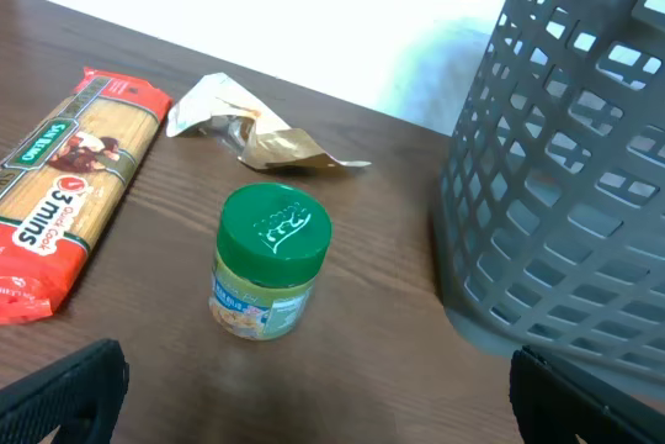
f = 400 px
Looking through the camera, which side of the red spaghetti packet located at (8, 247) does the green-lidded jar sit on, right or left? Right
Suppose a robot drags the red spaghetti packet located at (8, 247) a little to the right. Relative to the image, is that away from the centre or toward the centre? Toward the centre
